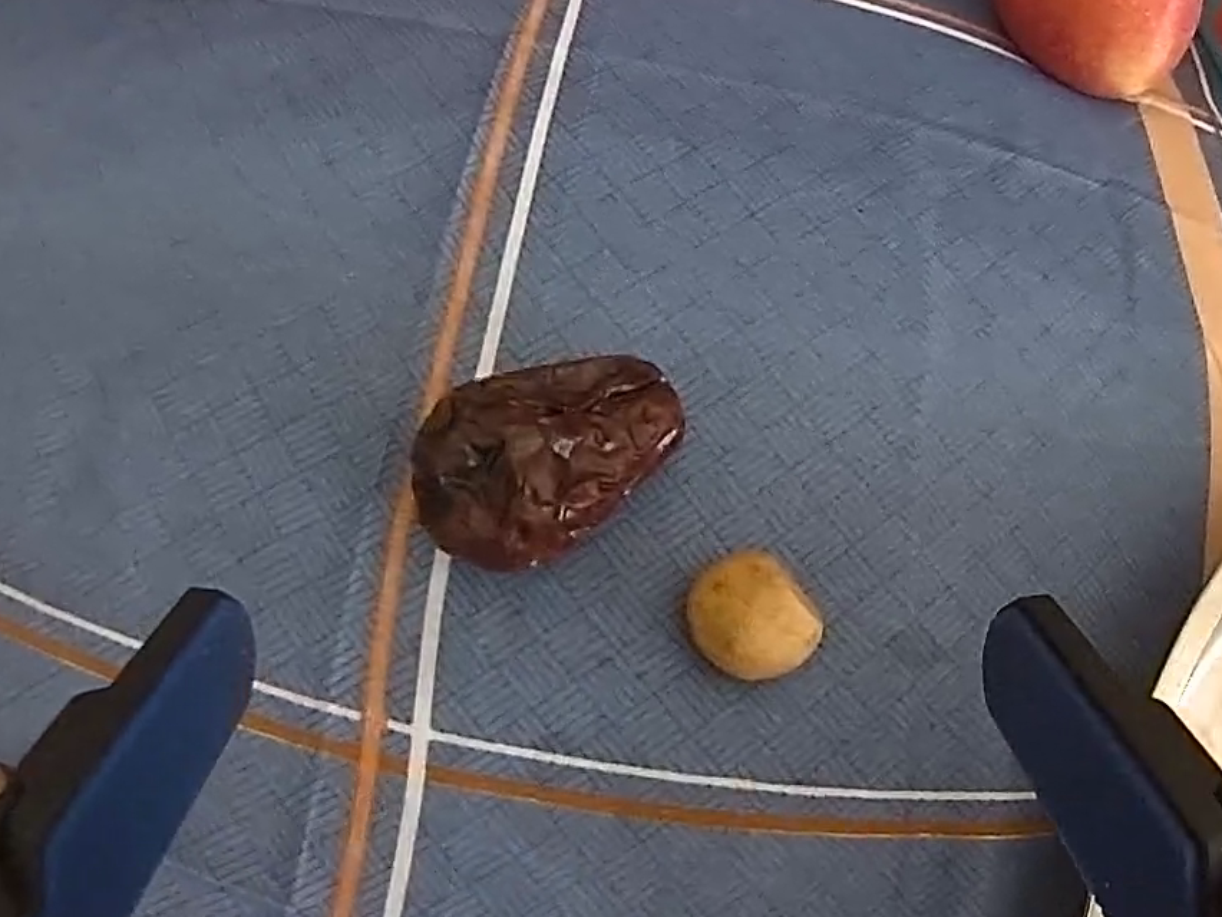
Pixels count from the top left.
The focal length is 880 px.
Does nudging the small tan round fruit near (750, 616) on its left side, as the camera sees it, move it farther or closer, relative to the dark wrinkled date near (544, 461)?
Farther

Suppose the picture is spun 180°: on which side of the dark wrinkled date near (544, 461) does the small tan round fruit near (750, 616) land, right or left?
Left

